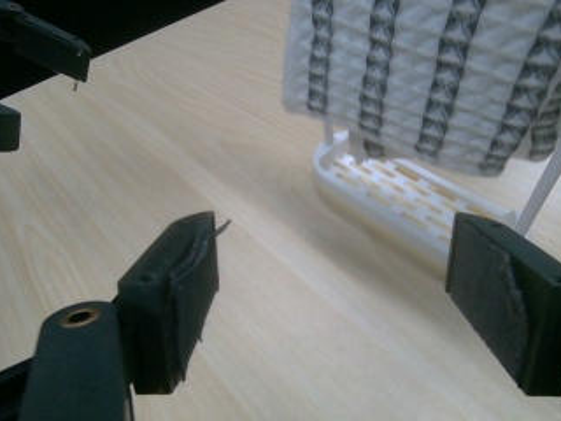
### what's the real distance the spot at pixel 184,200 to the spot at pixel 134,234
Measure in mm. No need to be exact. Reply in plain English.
The actual distance between the spot at pixel 184,200 and the spot at pixel 134,234 is close to 48 millimeters.

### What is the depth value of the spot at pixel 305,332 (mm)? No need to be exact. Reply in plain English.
The depth at the spot at pixel 305,332 is 236 millimeters.

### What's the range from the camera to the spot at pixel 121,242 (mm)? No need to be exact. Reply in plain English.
The spot at pixel 121,242 appears at a camera distance of 302 millimeters.

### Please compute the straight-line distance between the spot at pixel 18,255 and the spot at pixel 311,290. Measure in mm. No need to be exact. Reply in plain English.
The distance of the spot at pixel 18,255 from the spot at pixel 311,290 is about 234 millimeters.

